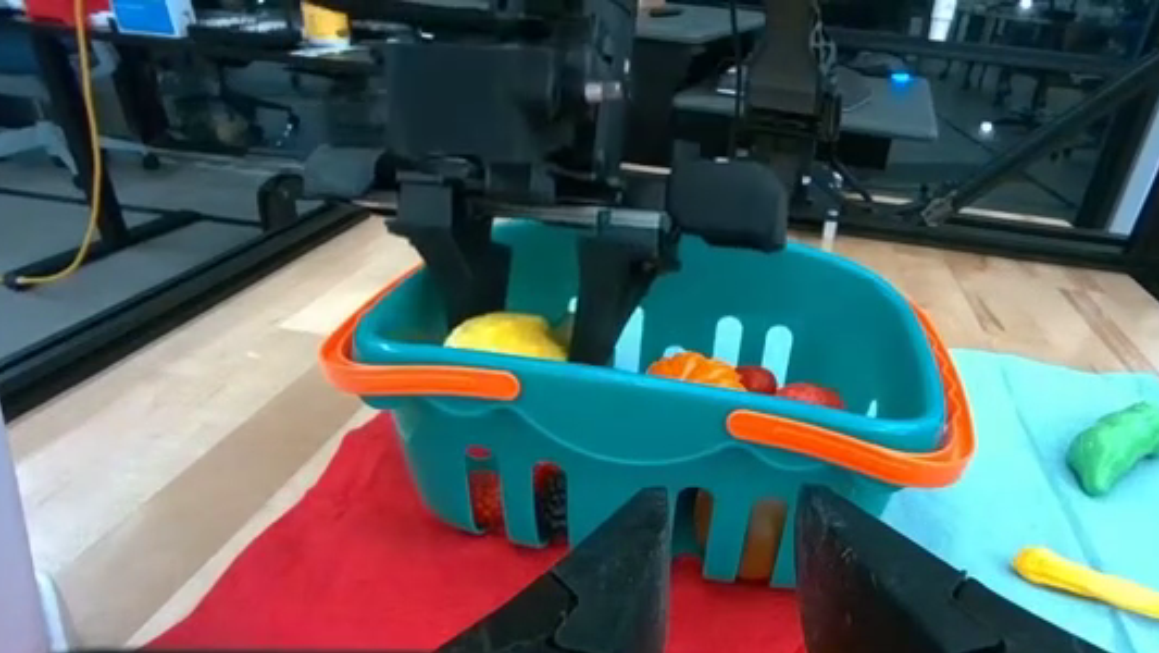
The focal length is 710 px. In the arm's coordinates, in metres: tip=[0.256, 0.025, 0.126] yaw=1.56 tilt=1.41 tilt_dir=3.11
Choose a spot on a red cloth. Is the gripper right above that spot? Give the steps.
Red cloth: at (357, 577)
Going straight down, the gripper lands: below the picture
Offset right in the picture ≈ -0.120 m
Offset up in the picture ≈ 0.119 m
Picture right, in the arm's axes = (cos(yaw), sin(yaw)) = (cos(1.56), sin(1.56)) = (0.011, 1.000)
Picture up, in the arm's axes = (-sin(yaw), cos(yaw)) = (-1.000, 0.011)
Move = offset right · picture right + offset up · picture up = -0.120 · (0.011, 1.000) + 0.119 · (-1.000, 0.011) = (-0.120, -0.119) m
New position = tip + move = (0.256, 0.025) + (-0.120, -0.119) = (0.136, -0.094) m
Distance to move = √((-0.120)² + (-0.119)²) = 0.169 m
Lined up (within 0.02 m)? 0.169 ≥ 0.02, so no
